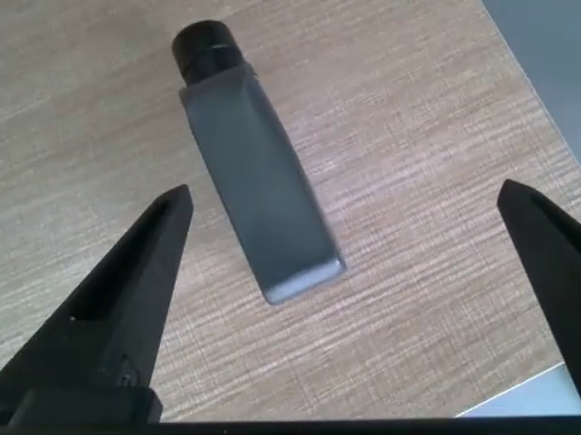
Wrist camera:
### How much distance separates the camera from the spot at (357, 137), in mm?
I'd say 229 mm.

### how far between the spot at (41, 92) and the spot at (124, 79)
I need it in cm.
Close to 5.2 cm.

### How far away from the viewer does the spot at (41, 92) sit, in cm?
It's 25.0 cm away.

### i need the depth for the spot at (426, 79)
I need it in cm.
About 23.0 cm.

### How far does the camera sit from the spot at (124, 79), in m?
Somewhere near 0.247 m.

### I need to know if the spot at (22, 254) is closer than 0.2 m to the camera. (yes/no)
No.

